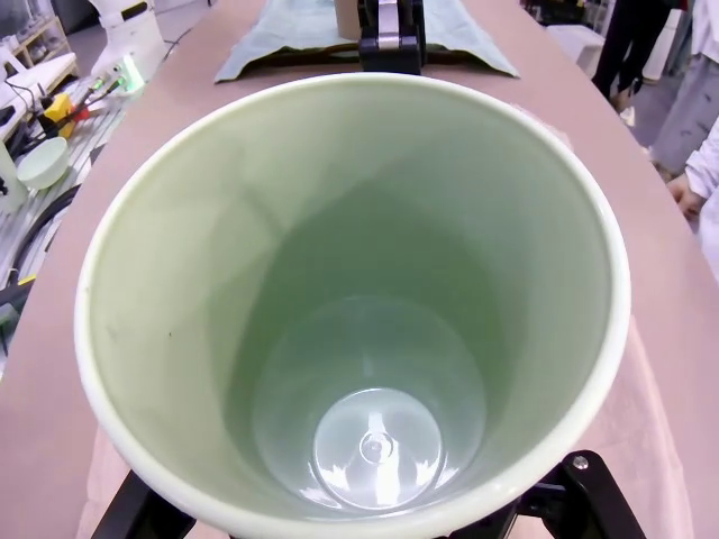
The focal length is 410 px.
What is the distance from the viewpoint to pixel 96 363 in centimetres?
6.9

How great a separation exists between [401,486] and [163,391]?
10.3 cm

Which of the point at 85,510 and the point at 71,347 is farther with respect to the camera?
the point at 71,347

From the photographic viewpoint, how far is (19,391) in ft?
0.707

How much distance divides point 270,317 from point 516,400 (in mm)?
89

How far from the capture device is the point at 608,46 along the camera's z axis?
1686 mm

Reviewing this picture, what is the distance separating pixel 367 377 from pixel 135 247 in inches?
4.35

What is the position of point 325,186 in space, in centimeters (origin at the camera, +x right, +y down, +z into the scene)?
(-1.3, -2.9, 12.8)

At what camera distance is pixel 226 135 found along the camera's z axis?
10.8 cm

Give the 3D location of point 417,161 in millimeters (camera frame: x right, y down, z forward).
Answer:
(16, -36, 120)

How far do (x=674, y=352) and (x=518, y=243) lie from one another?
0.701 feet

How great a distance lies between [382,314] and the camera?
0.163 meters

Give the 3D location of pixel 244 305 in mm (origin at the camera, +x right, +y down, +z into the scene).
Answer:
(-41, 9, 134)

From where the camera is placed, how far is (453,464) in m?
0.146

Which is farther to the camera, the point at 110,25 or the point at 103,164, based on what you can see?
the point at 110,25

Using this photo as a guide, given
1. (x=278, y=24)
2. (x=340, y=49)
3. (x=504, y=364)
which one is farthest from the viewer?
(x=278, y=24)

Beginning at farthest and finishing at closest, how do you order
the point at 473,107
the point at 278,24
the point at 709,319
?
the point at 278,24
the point at 709,319
the point at 473,107

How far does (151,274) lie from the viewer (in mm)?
98

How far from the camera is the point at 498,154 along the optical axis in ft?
0.340

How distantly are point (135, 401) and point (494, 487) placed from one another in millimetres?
73

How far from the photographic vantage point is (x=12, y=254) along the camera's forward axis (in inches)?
19.00

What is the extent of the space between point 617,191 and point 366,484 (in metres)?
0.317

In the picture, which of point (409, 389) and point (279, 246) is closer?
point (279, 246)
